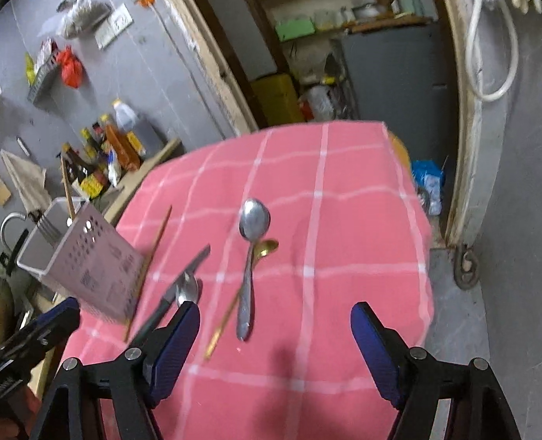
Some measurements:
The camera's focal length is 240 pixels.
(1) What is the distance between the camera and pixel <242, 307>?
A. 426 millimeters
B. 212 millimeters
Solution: B.
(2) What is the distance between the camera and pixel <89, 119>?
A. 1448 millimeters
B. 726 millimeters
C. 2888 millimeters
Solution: B.
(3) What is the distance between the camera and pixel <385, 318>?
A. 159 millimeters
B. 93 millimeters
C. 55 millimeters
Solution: A.
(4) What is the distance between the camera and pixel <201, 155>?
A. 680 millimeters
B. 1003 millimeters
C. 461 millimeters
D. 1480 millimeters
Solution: C.
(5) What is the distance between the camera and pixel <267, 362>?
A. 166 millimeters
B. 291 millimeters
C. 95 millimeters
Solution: A.
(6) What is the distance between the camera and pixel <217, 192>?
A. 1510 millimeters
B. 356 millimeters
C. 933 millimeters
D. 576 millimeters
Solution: B.
